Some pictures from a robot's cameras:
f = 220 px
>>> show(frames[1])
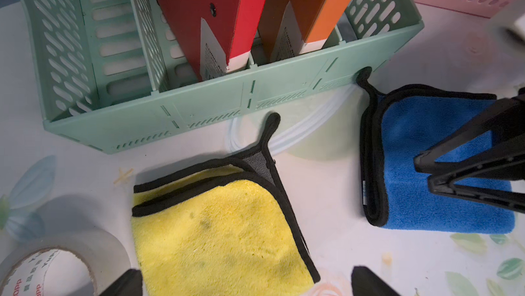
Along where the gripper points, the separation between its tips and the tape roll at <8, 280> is 1.9in.
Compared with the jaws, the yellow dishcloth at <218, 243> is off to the left.
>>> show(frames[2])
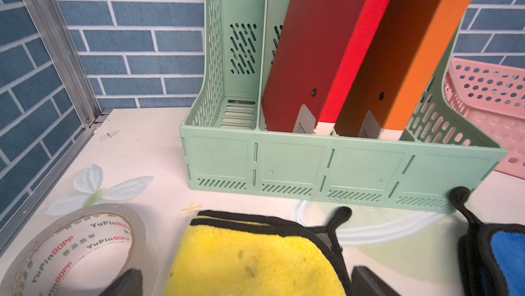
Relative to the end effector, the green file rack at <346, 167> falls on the right.
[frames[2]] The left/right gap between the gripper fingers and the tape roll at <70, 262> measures 6.4in to the left.
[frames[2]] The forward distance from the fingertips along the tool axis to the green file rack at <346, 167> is 5.4in.
